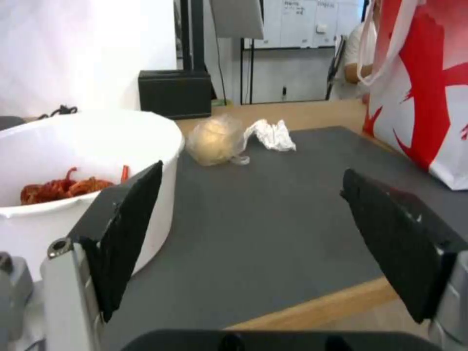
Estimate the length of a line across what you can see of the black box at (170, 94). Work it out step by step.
Actual size ~ 19.7 cm
Opposite edges: (139, 94), (210, 94)
Size in pixels = 210 - 139 = 71 px
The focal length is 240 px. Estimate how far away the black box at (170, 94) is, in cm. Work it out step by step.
Distance = focal length * actual size / size in pixels = 240 * 19.7 / 71 = 66.6 cm
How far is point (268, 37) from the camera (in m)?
2.950
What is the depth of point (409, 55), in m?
0.423
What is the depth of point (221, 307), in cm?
23.3
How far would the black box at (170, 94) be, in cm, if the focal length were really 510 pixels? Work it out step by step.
Distance = focal length * actual size / size in pixels = 510 * 19.7 / 71 = 141.5 cm
